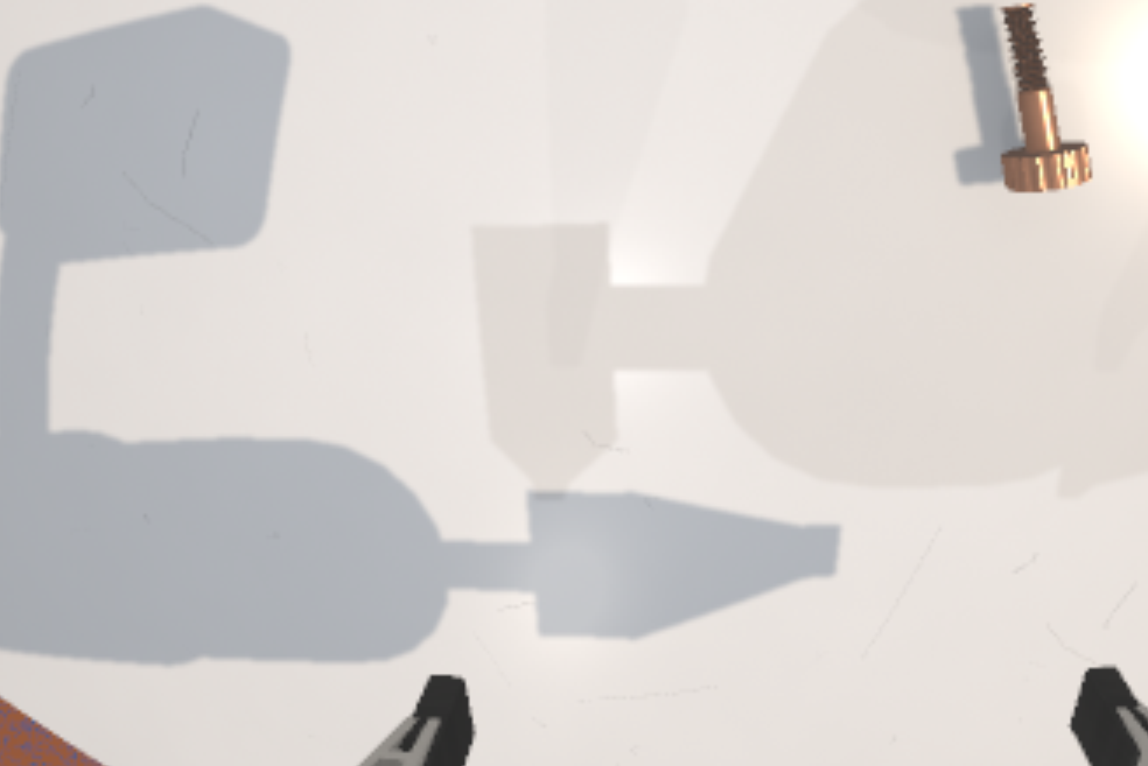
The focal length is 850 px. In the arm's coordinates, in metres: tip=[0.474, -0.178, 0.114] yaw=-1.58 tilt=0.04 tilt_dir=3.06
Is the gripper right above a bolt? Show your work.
Bolt: pixel (1037, 120)
Where the gripper would land: (764, 530)
Offset right in the picture ≈ 0.040 m
Offset up in the picture ≈ 0.076 m
Picture right, in the arm's axes = (cos(yaw), sin(yaw)) = (cos(-1.58), sin(-1.58)) = (-0.009, -1.000)
Picture up, in the arm's axes = (-sin(yaw), cos(yaw)) = (1.000, -0.009)
Move = offset right × picture right + offset up × picture up = 0.040 × (-0.009, -1.000) + 0.076 × (1.000, -0.009) = (0.076, -0.041) m
Goal = tip + move = (0.474, -0.178) + (0.076, -0.041) = (0.550, -0.219) m
Length of the move = √(0.076² + (-0.041)²) = 0.086 m
Lined up (within 0.02 m)? 0.086 ≥ 0.02, so no
